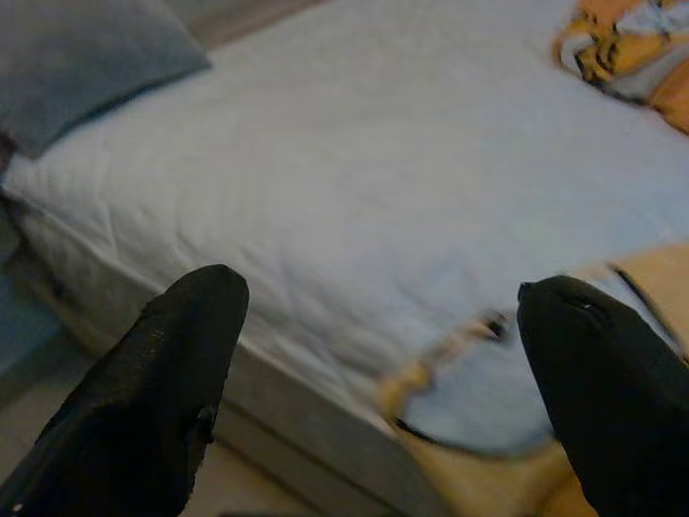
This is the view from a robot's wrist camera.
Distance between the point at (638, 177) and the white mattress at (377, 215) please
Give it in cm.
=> They're about 25.5 cm apart.
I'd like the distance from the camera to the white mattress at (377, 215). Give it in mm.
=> Depth: 448 mm.
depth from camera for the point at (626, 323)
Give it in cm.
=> Approximately 7.3 cm.
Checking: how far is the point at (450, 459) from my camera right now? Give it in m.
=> It's about 0.309 m away.
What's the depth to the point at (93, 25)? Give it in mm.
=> Looks like 769 mm.
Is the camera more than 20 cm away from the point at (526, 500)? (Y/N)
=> Y
